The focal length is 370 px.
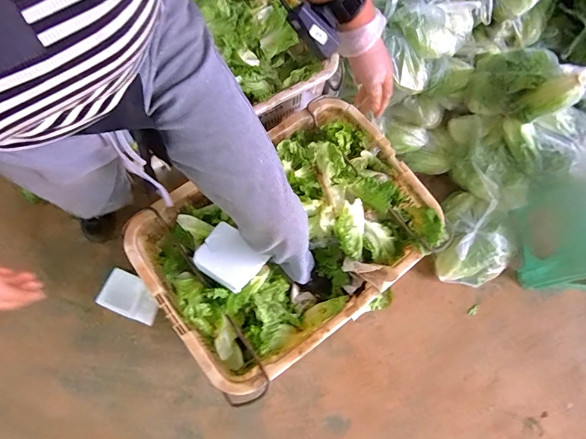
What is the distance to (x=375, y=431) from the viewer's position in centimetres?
105.5

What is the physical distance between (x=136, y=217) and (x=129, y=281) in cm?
35.0

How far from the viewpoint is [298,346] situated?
79.7 cm

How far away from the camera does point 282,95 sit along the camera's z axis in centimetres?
98.3

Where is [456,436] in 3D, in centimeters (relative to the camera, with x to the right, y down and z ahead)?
(46.6, 61.6, 105.5)

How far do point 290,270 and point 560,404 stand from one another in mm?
949

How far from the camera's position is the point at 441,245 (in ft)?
2.922

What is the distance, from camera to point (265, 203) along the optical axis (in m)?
0.529

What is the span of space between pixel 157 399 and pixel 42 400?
322 mm

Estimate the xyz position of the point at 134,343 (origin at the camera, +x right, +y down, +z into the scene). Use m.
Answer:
(-0.474, 0.372, 1.094)

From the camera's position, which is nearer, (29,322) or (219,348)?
(219,348)

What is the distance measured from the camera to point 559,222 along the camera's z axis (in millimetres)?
1085

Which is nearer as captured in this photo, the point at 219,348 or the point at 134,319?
the point at 219,348

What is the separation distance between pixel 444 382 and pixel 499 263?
1.277 feet

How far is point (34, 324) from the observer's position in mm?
1090

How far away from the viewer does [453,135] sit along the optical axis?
1.244 meters

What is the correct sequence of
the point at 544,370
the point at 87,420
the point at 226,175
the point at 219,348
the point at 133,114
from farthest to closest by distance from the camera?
the point at 544,370
the point at 87,420
the point at 219,348
the point at 226,175
the point at 133,114

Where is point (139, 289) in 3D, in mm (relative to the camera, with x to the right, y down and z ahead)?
(-468, 214, 1119)

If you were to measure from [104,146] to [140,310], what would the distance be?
77.4 cm

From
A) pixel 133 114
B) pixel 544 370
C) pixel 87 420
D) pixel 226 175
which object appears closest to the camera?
pixel 133 114

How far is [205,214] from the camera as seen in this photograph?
882 millimetres

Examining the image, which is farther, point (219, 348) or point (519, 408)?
point (519, 408)

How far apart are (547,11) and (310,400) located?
1.438 m
